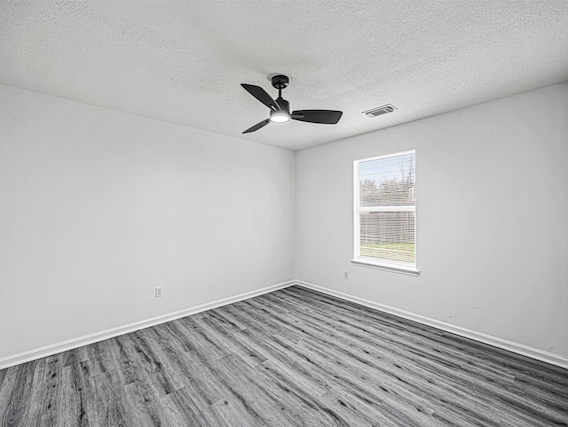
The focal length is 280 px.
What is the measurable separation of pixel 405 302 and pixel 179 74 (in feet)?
12.2

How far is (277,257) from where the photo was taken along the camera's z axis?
5.01m

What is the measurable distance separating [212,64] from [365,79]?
1.34 metres

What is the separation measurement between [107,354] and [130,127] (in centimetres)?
250

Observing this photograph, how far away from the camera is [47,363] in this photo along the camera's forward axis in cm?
254

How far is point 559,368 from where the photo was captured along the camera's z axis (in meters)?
2.51

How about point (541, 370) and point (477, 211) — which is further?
point (477, 211)

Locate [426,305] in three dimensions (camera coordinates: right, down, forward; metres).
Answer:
(1.78, 1.15, 3.48)

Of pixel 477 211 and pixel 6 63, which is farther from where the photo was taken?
pixel 477 211

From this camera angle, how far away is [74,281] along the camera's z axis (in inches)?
113

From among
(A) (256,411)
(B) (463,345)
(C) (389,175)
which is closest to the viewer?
(A) (256,411)

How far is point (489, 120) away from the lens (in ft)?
9.76

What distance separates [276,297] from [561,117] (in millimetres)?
3996

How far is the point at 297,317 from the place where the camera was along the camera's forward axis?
12.1ft

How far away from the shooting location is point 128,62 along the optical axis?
7.08 feet

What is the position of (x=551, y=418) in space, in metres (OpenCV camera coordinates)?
(1.83, 1.40, 1.93)

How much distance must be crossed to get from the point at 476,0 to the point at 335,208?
3.23 metres

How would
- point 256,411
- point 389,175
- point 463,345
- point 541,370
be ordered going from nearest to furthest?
1. point 256,411
2. point 541,370
3. point 463,345
4. point 389,175

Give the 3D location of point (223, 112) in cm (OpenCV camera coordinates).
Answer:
(-72, -119, 324)

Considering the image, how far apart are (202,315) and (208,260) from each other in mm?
756

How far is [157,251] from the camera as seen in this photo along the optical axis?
350 centimetres

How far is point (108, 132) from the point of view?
3.11 m

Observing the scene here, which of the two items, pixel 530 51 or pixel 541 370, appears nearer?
pixel 530 51
